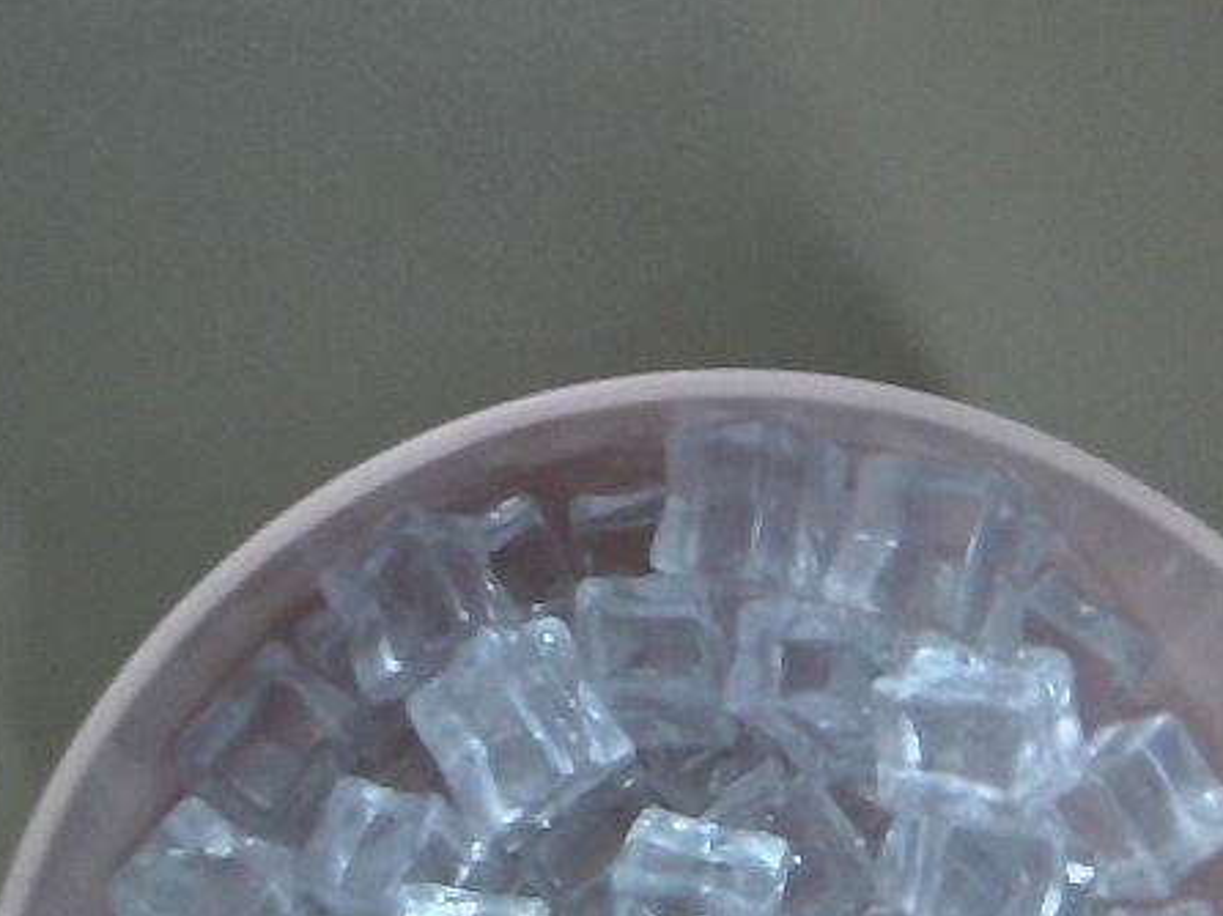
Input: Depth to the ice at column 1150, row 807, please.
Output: That's 19.6 cm.
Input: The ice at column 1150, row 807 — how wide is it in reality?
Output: 2.2 cm or so.
